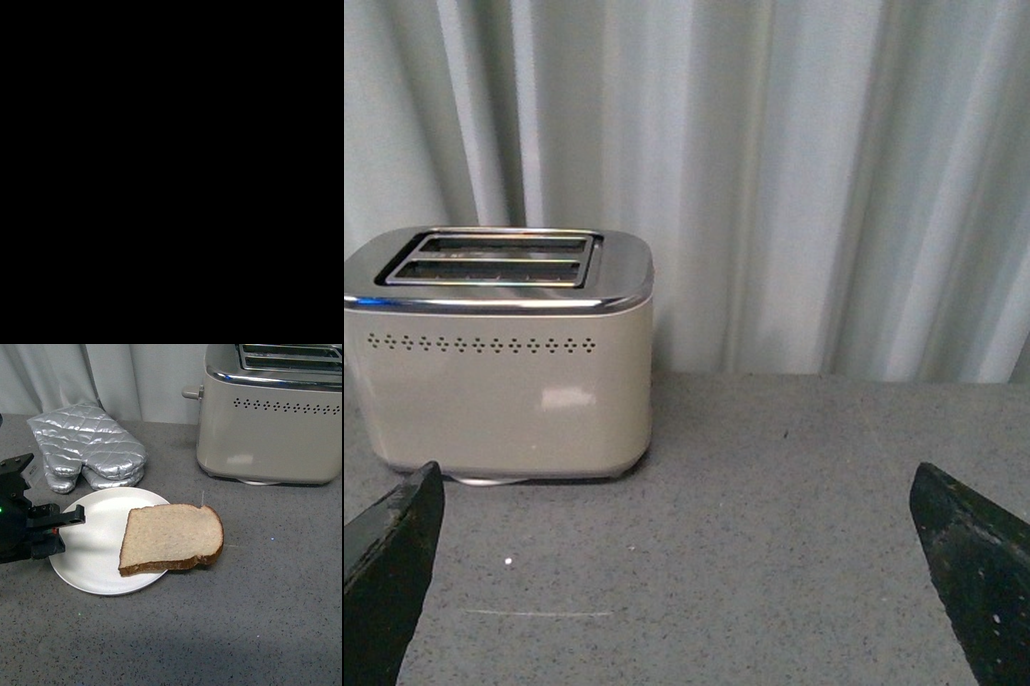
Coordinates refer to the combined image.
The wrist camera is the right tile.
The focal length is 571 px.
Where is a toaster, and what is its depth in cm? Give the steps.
Position in the image: (497, 359)
Edge pixels: (346, 356), (650, 356)
Size in the image = 650 - 346 = 304 px
Real size ≈ 23.5 cm
Depth = focal length × real size / size in the image = 571 × 23.5 / 304 = 44.1 cm
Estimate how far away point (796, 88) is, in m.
0.526
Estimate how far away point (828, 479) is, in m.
0.503
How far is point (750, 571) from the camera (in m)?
0.419
